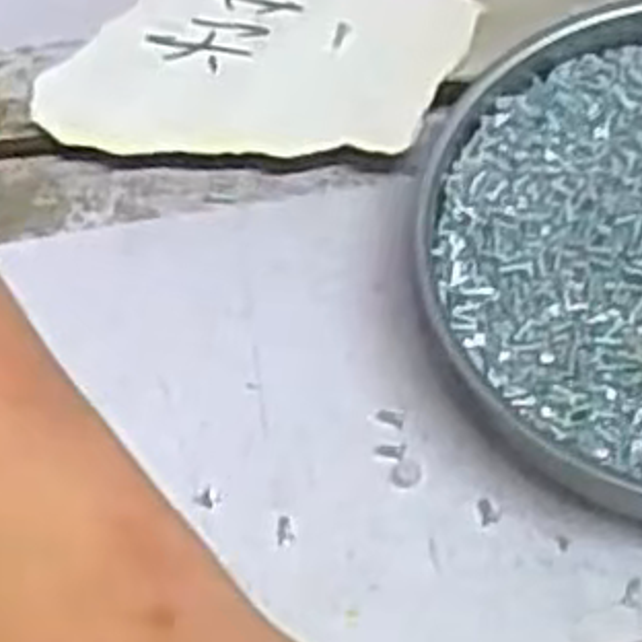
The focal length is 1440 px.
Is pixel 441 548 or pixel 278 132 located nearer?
pixel 441 548

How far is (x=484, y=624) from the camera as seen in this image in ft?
1.00

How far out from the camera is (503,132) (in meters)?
0.35

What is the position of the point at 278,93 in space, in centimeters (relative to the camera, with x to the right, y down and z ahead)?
(-1.0, -5.7, 37.2)

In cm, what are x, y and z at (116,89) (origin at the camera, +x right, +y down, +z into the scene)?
(-5.1, -5.8, 37.5)

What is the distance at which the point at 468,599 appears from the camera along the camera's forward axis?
30.9cm

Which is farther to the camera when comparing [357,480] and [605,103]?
[605,103]

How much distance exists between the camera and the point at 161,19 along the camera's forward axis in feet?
1.27

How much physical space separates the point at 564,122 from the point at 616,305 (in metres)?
0.05

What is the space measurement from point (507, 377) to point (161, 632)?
0.14 metres

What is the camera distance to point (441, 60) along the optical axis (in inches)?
14.72

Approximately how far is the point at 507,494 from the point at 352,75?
0.12 m

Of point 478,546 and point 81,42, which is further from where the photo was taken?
point 81,42

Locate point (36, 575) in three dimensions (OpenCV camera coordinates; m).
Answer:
(-0.040, 0.035, 0.201)

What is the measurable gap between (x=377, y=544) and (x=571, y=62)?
0.429 ft

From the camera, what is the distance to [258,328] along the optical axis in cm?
34.6

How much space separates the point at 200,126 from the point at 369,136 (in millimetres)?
42

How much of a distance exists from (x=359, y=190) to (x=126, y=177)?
0.192ft

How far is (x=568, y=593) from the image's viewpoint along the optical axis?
306 millimetres

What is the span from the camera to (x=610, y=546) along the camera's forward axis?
0.31m

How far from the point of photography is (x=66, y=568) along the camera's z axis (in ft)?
0.66
